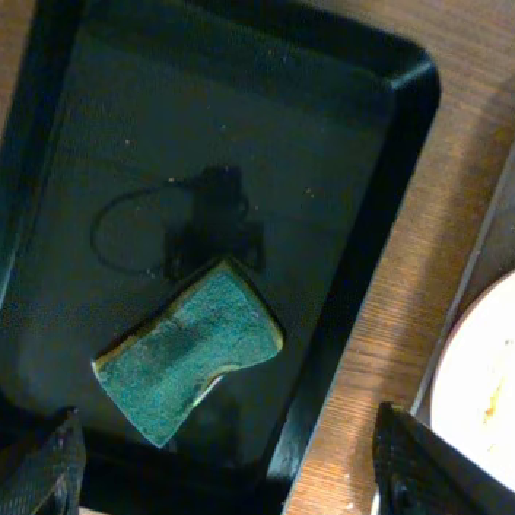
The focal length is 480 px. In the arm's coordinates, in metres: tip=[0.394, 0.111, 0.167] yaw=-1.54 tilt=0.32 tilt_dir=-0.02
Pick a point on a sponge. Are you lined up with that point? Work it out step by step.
Sponge: pixel (212, 334)
Going straight down, the gripper lands at: (224, 290)
Error right in the picture: about -0.007 m
Error up in the picture: about -0.023 m
Picture right, in the arm's axes = (cos(yaw), sin(yaw)) = (cos(-1.54), sin(-1.54)) = (0.031, -1.000)
Picture up, in the arm's axes = (-sin(yaw), cos(yaw)) = (1.000, 0.031)
Move = error right * picture right + error up * picture up = -0.007 * (0.031, -1.000) + (-0.023) * (1.000, 0.031) = (-0.023, 0.006) m
Goal = tip + move = (0.394, 0.111) + (-0.023, 0.006) = (0.371, 0.117) m
Distance to move = sqrt((-0.023)^2 + 0.006^2) = 0.024 m
Lined up (within 0.02 m)? 0.024 >= 0.02, so no
